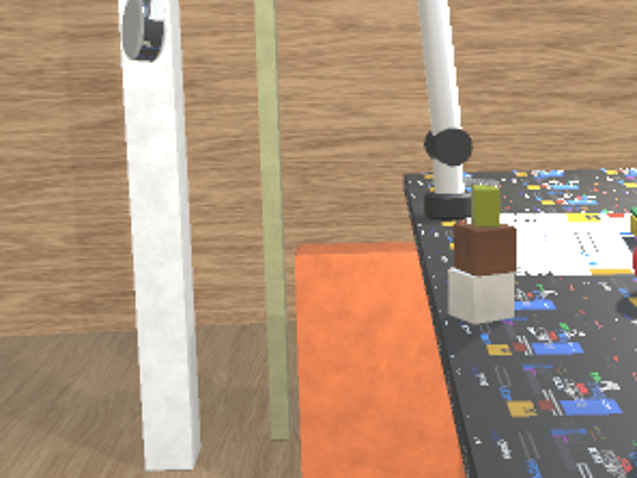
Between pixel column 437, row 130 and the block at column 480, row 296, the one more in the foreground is the block at column 480, row 296.
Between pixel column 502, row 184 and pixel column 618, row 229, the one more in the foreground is pixel column 618, row 229.
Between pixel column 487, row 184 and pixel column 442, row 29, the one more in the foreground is pixel column 487, row 184.
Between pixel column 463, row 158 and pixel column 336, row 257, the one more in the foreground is pixel column 463, row 158.
